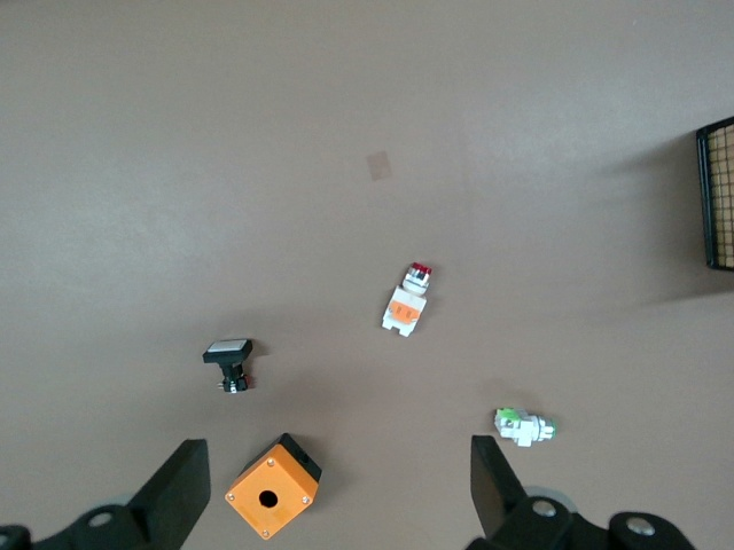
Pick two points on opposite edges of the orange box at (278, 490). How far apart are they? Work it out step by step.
Actual size ≈ 7.8 cm
Edges: (252, 461), (299, 512)
Size in the image = √((299 - 252)² + (512 - 461)²) = 69 px
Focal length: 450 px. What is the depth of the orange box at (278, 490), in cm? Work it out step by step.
Depth = focal length × actual size / size in the image = 450 × 7.8 / 69 = 50.9 cm
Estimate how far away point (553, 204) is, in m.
0.500
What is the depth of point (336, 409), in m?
0.547
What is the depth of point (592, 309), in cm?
51.2
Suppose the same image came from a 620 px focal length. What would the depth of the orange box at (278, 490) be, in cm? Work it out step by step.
Depth = focal length × actual size / size in the image = 620 × 7.8 / 69 = 70.1 cm
